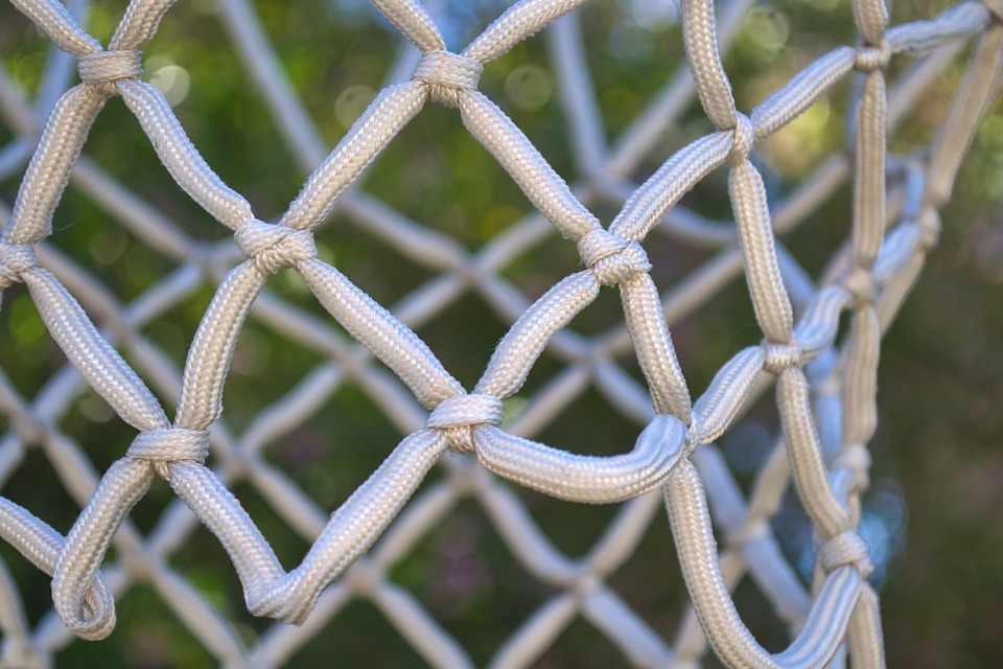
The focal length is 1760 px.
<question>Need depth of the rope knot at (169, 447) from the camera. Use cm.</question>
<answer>Approx. 37.5cm</answer>
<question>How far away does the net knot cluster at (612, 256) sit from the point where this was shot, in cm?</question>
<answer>Approx. 37.5cm</answer>
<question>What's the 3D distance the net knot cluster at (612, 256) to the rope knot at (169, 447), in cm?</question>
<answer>Approx. 10.3cm</answer>
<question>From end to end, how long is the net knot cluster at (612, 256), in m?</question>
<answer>Approx. 0.016m</answer>
